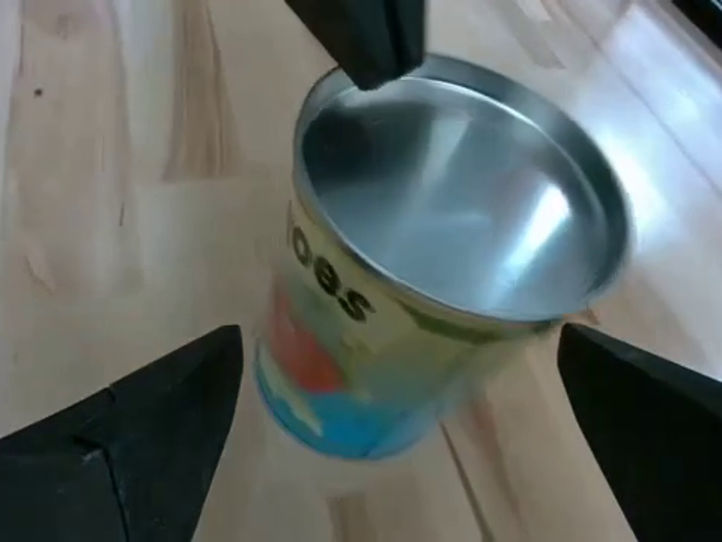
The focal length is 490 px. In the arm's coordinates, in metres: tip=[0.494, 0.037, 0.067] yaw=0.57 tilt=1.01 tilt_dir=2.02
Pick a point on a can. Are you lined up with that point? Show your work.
Can: pixel (430, 256)
Going straight down, the gripper lands at: (413, 355)
Gap right in the picture ≈ -0.004 m
Gap up in the picture ≈ 0.005 m
Picture right, in the arm's axes = (cos(yaw), sin(yaw)) = (cos(0.57), sin(0.57)) = (0.842, 0.540)
Picture up, in the arm's axes = (-sin(yaw), cos(yaw)) = (-0.540, 0.842)
Move = gap right × picture right + gap up × picture up = -0.004 × (0.842, 0.540) + 0.005 × (-0.540, 0.842) = (-0.006, 0.002) m
New position = tip + move = (0.494, 0.037) + (-0.006, 0.002) = (0.488, 0.039) m
Length of the move = √((-0.006)² + 0.002²) = 0.006 m
Lined up (within 0.02 m)? 0.006 < 0.02, so yes
